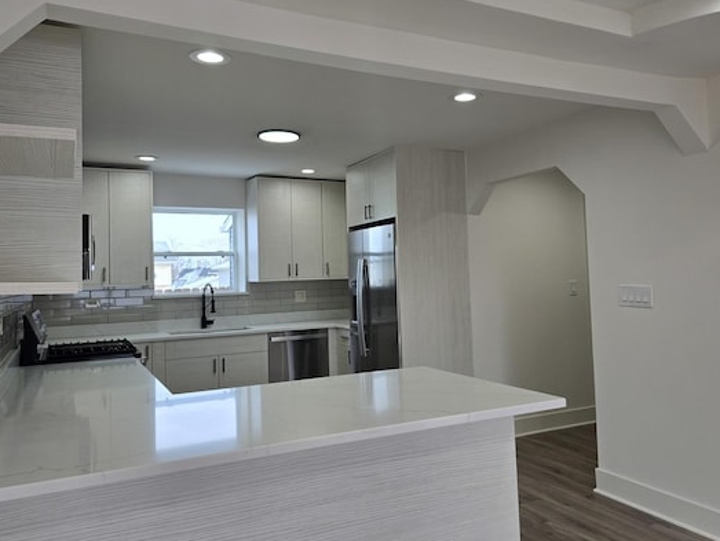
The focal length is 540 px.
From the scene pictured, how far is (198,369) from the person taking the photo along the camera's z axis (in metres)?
4.58

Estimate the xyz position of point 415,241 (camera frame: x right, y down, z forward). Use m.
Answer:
(0.43, -0.23, 4.23)

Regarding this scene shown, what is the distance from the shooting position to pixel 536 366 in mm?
4764

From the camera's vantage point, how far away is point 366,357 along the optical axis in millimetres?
4451

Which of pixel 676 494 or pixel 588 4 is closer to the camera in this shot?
pixel 588 4

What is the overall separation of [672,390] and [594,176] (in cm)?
133

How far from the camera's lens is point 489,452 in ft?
6.27

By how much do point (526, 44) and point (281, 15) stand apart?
1016 mm

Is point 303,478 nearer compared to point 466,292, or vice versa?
point 303,478

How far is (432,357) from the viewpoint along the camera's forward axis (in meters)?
4.29

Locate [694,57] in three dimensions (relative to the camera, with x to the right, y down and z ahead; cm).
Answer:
(150, -96, 244)

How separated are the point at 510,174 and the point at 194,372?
3.03 metres

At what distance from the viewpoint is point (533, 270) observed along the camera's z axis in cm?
480

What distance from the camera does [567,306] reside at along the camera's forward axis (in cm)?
498

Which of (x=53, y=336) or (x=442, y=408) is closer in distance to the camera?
(x=442, y=408)

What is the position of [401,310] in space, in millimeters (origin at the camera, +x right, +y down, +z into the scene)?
(313, 303, 4128)

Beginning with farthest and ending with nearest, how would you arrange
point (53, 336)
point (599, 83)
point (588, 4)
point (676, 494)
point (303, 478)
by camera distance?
point (53, 336) → point (676, 494) → point (599, 83) → point (588, 4) → point (303, 478)

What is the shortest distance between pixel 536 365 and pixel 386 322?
4.84ft

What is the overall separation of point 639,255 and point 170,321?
385 cm

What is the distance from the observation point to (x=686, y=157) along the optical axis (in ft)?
9.51

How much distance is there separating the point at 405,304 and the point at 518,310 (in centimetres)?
115

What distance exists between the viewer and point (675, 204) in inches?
116

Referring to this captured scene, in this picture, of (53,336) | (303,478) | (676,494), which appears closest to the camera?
(303,478)
